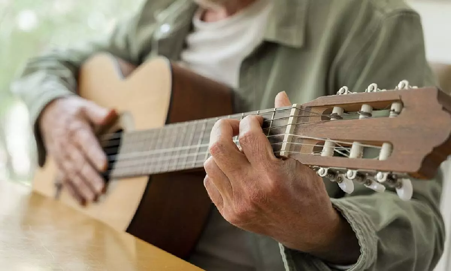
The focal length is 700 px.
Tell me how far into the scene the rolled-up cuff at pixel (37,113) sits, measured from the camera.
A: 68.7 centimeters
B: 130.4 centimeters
B
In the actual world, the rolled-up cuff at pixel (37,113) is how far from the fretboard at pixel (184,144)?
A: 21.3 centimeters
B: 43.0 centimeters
B
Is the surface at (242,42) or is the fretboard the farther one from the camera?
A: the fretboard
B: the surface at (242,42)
B
